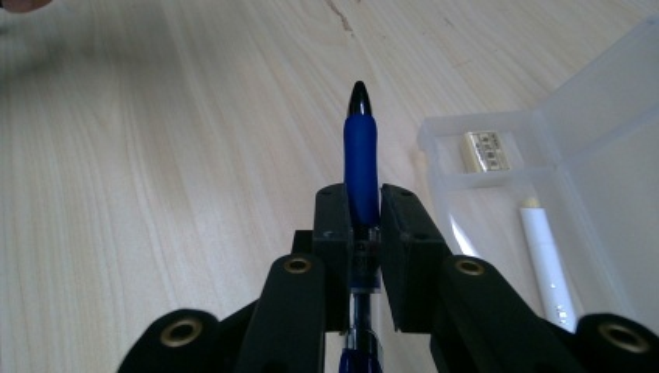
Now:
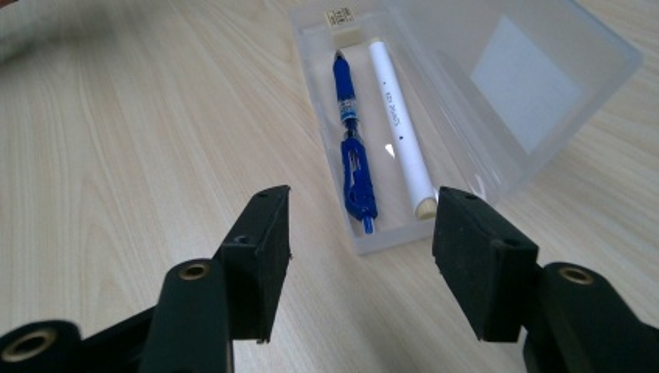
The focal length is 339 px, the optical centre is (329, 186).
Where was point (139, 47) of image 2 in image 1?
[207, 99]
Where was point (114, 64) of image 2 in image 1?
[174, 121]
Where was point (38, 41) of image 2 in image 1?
[64, 46]
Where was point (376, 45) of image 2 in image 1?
[537, 213]
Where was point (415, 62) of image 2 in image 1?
[572, 237]
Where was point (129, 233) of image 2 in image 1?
out of view
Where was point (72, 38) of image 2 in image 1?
[112, 54]
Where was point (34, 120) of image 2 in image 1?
[68, 194]
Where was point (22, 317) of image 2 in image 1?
out of view
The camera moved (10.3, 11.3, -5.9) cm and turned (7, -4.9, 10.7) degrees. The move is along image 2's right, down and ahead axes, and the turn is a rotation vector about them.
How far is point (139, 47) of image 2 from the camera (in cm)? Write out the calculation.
Match in image 1: (207, 99)
Lens distortion: small
Corrected for the turn = (207, 99) rotated by (-7, 4.9, -10.7) degrees = (231, 164)
Disparity in y = 164 - 47 = 117 px
Pixels from centre = 164 - 186 = -22 px
Depth = (focal length * move down - pixels from centre * move ahead) / disparity = (339 * 11.3 - (-22) * (-5.9)) / 117 = (3830.7 - 129.8) / 117 = 3700.9 / 117 = 31.6 cm
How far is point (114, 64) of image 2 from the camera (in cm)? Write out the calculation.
Match in image 1: (174, 121)
Lens distortion: small
Corrected for the turn = (174, 121) rotated by (-7, 4.9, -10.7) degrees = (204, 190)
Disparity in y = 190 - 64 = 126 px
Pixels from centre = 190 - 186 = 4 px
Depth = (focal length * move down - pixels from centre * move ahead) / disparity = (339 * 11.3 - 4 * (-5.9)) / 126 = (3830.7 - (-23.6)) / 126 = 3854.3 / 126 = 30.6 cm
